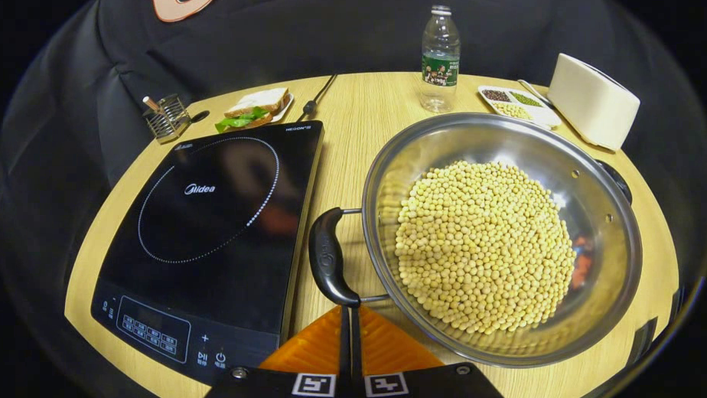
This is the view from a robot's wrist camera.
### Guess how far pixel (421, 149) is from the lens.
~251 millimetres

### Distance from camera to pixel (246, 244): does it exceed 400 millimetres? Reply YES or NO.
NO

### How far is pixel (229, 247) to pixel (275, 269)?
~52 millimetres

### Could you estimate how far pixel (229, 247) is from the camera?
~191 millimetres

### Who's farther from the camera here, pixel (275, 269) or pixel (187, 232)?
Pixel (187, 232)

### Distance between pixel (420, 237) and pixel (403, 370) please
~156 millimetres

